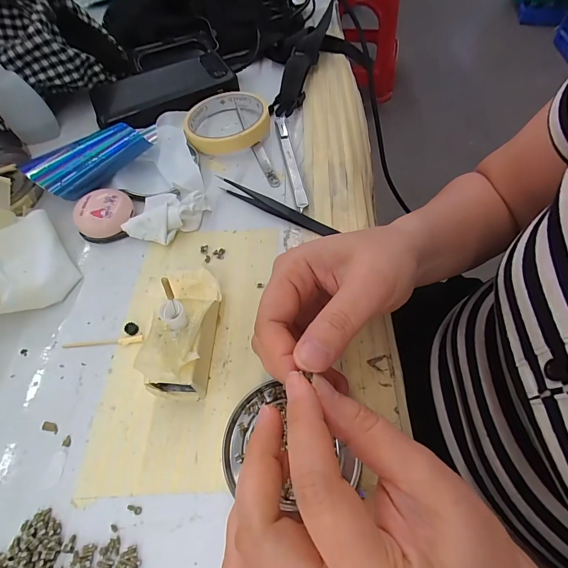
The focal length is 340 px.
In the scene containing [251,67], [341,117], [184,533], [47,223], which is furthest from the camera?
[251,67]

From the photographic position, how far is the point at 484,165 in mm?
337

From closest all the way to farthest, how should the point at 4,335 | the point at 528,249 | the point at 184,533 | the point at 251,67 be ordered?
the point at 184,533, the point at 528,249, the point at 4,335, the point at 251,67

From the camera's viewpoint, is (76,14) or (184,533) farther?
(76,14)

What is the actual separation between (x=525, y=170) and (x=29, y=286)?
15.66 inches

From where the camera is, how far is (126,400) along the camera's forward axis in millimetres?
225

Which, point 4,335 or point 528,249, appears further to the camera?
point 4,335

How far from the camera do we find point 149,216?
0.913 ft

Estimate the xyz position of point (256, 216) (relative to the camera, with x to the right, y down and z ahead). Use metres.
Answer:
(-0.024, -0.060, 0.301)

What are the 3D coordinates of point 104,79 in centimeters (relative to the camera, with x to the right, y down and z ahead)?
(-20.7, -23.7, 39.1)

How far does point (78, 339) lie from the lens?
0.250 m

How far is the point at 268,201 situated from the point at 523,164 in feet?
0.701

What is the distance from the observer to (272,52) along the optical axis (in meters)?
0.423

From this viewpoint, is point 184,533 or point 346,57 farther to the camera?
point 346,57

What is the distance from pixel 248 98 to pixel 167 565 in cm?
39.9

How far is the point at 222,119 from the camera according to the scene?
0.381 m

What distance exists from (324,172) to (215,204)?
0.105 meters

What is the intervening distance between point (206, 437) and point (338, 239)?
0.481 feet

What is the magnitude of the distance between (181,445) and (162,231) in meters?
0.164

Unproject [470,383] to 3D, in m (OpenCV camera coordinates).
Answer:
(0.159, 0.085, 0.287)

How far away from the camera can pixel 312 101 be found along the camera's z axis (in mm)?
373

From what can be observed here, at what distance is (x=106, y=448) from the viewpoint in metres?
0.211

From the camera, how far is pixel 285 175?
1.062ft
